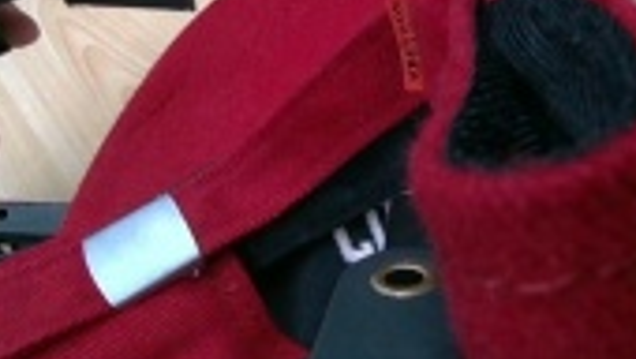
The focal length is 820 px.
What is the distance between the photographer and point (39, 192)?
1.330 feet

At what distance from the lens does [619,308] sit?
0.05 meters

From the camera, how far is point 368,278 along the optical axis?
0.266ft

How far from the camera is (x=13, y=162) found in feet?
1.42

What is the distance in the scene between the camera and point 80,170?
15.58 inches

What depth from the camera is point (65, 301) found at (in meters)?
0.16
